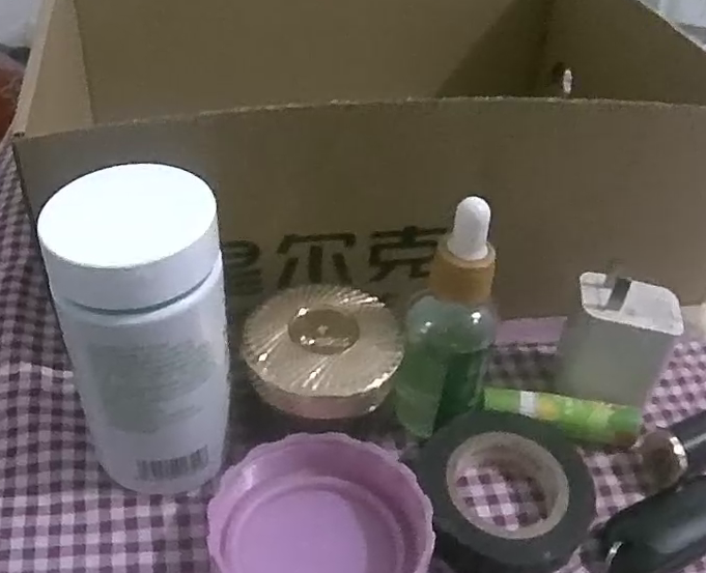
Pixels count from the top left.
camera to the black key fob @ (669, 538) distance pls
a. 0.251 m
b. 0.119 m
a.
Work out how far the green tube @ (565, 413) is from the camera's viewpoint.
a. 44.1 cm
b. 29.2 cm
b.
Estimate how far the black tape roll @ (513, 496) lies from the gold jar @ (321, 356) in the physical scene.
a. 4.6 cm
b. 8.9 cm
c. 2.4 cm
b.
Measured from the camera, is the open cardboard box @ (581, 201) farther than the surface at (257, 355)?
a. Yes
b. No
a.
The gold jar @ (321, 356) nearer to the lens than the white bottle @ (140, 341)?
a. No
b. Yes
a.
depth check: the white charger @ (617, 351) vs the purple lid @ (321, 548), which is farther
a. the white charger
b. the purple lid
a.
